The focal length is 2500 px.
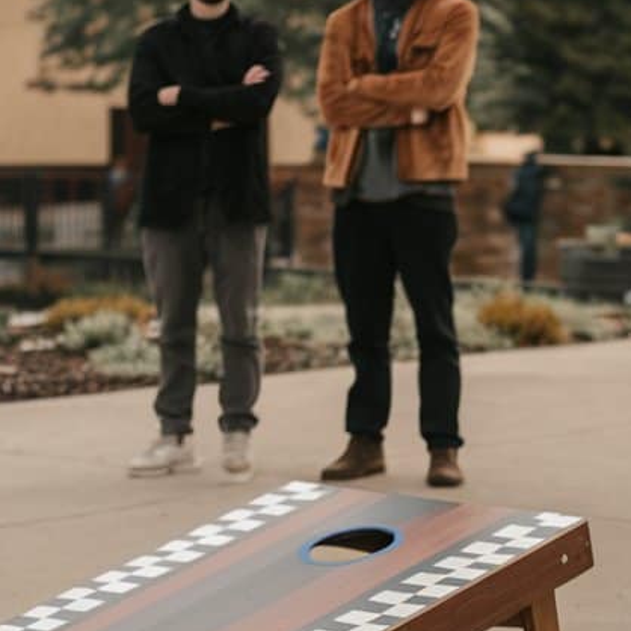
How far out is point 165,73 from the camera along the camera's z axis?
9496 millimetres

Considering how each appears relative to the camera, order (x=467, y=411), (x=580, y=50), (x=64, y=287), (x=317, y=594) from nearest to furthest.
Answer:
1. (x=317, y=594)
2. (x=467, y=411)
3. (x=64, y=287)
4. (x=580, y=50)

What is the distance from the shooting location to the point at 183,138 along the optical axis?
31.0 ft

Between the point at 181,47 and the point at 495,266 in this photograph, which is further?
the point at 495,266

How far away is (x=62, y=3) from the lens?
3692cm

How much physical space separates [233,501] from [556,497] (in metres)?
1.22

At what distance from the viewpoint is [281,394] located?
1285 centimetres

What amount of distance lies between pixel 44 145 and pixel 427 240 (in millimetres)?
37329

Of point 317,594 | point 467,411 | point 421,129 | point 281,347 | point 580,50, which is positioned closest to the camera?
point 317,594

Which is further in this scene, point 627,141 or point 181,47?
point 627,141

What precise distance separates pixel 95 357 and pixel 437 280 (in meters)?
5.79

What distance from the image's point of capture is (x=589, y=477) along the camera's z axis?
9825 mm

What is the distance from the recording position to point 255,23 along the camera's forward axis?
948cm

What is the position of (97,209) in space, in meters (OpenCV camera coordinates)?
(-2.62, -1.27, 30.57)

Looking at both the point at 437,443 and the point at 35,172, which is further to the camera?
the point at 35,172

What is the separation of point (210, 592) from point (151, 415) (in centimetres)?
619

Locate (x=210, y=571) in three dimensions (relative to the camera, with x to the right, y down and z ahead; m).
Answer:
(-0.25, 0.61, 5.99)

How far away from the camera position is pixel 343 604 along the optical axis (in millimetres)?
5662

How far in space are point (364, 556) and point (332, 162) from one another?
3.34 m

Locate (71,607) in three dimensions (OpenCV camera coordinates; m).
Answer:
(-0.57, 0.68, 5.87)

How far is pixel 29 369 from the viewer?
1428 cm

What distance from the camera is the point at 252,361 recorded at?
9.68 m

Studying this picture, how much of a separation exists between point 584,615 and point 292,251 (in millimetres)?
18368
